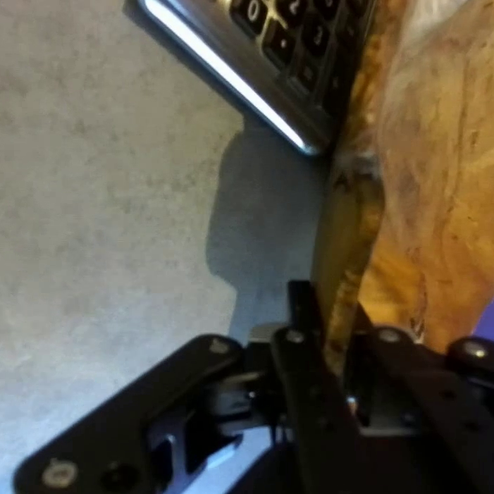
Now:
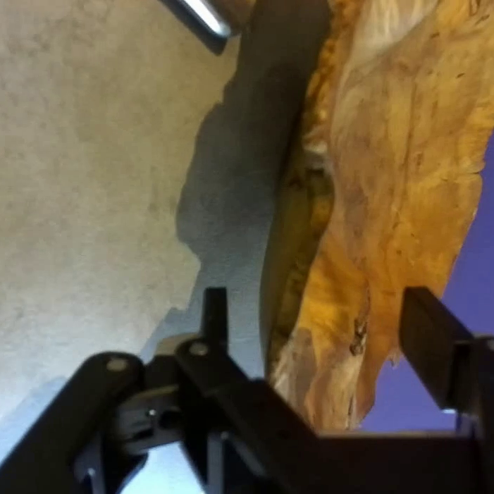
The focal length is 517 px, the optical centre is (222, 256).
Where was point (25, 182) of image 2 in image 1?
[177, 283]
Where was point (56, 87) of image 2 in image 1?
[198, 210]
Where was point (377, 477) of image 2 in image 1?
on the gripper
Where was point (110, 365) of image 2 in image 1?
on the gripper
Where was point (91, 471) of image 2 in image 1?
on the gripper
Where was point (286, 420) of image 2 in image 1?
on the gripper
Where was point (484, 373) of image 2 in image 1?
on the gripper
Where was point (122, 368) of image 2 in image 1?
on the gripper
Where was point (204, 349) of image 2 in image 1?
on the gripper
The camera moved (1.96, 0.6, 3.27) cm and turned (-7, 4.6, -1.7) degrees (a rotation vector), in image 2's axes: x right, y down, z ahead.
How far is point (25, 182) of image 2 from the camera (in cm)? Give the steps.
Match in image 1: (177, 283)
Lens distortion: small
Corrected for the turn = (177, 283) rotated by (7, -4.6, 1.7) degrees = (135, 218)
Parallax in x = 135 - 25 = 110 px
Pixels from centre = 135 - 222 = -87 px
Depth = (focal length × move right - pixels from centre × move ahead) / parallax = (517 × 1.96 - (-87) × 3.27) / 110 = (1013.32 - (-284.49)) / 110 = 1297.81 / 110 = 11.8 cm
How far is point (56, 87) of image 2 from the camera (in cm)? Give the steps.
Match in image 1: (198, 210)
Lens distortion: small
Corrected for the turn = (198, 210) rotated by (7, -4.6, 1.7) degrees = (158, 143)
Parallax in x = 158 - 56 = 102 px
Pixels from centre = 158 - 222 = -64 px
Depth = (focal length × move right - pixels from centre × move ahead) / parallax = (517 × 1.96 - (-64) × 3.27) / 102 = (1013.32 - (-209.28)) / 102 = 1222.6 / 102 = 12.0 cm
